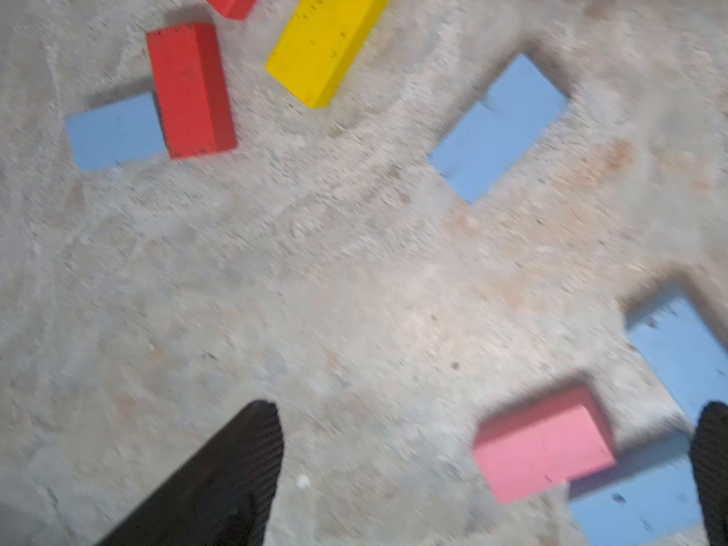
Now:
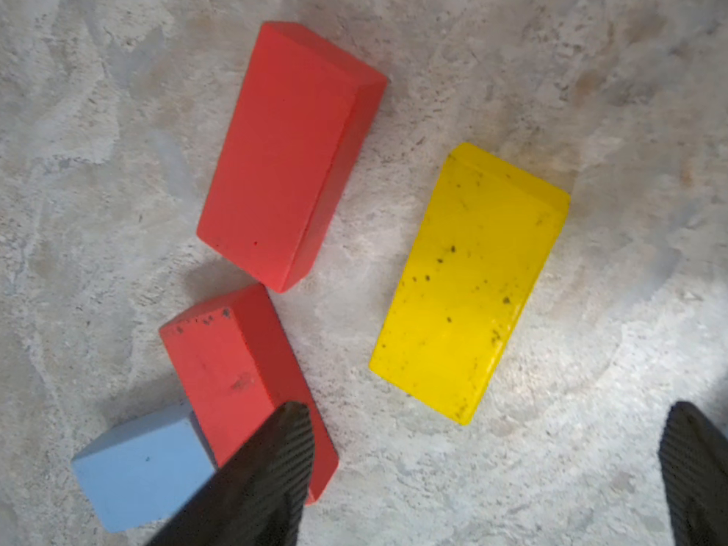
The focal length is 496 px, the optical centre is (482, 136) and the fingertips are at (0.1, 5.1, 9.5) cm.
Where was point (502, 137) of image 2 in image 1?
out of view
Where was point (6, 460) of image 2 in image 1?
[9, 133]
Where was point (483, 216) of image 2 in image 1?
out of view
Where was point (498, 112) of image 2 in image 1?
out of view
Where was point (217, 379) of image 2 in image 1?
[174, 66]
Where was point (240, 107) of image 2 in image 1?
out of view
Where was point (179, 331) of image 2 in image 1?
[159, 35]
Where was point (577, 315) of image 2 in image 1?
[384, 66]
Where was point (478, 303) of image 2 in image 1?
[328, 34]
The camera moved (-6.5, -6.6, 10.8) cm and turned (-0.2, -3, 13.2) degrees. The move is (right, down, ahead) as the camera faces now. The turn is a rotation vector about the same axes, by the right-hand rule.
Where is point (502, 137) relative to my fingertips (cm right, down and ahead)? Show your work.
Same point in image 1: out of view, so can't triangulate
Estimated depth ≈ 12.6 cm
Right of the camera = (x - centre x) * depth / focal length = (502 - 482) * 12.6 / 496 = 0.5 cm
Down from the camera = (y - centre y) * depth / focal length = (137 - 136) * 12.6 / 496 = 0.0 cm
Offset = (right, down, depth) - fingertips = (0.5, 0.0, 12.6) - (0.1, 5.1, 9.5) = (0.4, -5.1, 3.1) cm
Between the fingers? no
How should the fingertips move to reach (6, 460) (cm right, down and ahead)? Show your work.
Same point in image 1: (9, 133)
Lens distortion: small, but non-square pixels can throw off triangulation
Estimated depth ≈ 20.9 cm
Right of the camera ≈ -20.2 cm
Down from the camera ≈ 12.7 cm
Offset = (right, down, depth) - fingertips = (-20.2, 12.7, 20.9) - (0.1, 5.1, 9.5) = (-20.3, 7.6, 11.4) cm
Between the fingers? no
